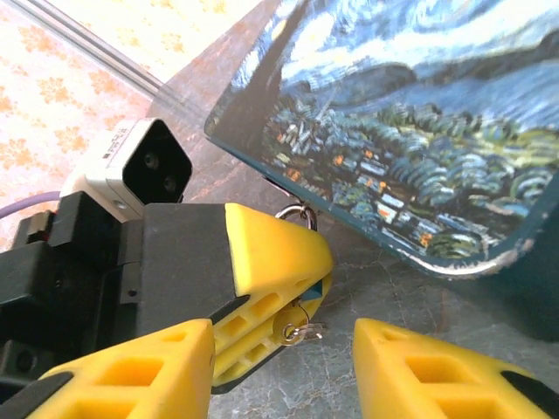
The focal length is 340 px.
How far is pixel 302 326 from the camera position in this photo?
0.134 meters

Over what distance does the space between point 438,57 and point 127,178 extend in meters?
0.130

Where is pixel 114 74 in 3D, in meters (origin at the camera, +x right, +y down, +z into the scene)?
(-0.356, -0.280, 0.717)

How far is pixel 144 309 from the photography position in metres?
0.103

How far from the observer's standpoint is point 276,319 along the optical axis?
4.91 inches

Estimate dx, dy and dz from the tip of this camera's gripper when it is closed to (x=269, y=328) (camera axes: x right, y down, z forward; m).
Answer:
(-0.005, 0.010, 0.032)

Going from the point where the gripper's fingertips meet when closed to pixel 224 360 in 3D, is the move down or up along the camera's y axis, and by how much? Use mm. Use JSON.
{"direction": "down", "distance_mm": 20}

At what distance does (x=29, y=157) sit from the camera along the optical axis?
60.2 centimetres

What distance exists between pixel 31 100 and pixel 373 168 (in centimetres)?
73.4

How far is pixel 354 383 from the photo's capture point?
0.148 metres

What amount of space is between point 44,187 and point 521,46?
0.724m

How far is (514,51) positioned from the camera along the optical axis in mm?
75

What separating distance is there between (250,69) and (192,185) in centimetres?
20.9

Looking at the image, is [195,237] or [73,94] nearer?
[195,237]

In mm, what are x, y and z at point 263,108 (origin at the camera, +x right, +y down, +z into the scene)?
(-9, -44, 152)

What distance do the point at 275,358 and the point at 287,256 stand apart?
98 mm

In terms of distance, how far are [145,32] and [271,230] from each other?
667mm

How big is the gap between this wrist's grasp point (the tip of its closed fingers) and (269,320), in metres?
0.031

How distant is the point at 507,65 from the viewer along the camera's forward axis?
7.5 cm

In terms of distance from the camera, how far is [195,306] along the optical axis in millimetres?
100

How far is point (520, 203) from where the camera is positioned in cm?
6.1

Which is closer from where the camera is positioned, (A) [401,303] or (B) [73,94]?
(A) [401,303]

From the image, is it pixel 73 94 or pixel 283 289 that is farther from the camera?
pixel 73 94

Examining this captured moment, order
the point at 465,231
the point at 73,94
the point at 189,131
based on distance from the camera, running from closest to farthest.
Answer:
the point at 465,231 → the point at 189,131 → the point at 73,94

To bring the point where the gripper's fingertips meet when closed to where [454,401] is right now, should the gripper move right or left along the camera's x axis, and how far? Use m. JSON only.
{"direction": "right", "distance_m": 0.029}

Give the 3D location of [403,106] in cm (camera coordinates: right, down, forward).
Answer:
(3.3, -2.7, 9.2)

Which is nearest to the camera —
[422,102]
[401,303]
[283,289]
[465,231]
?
[465,231]
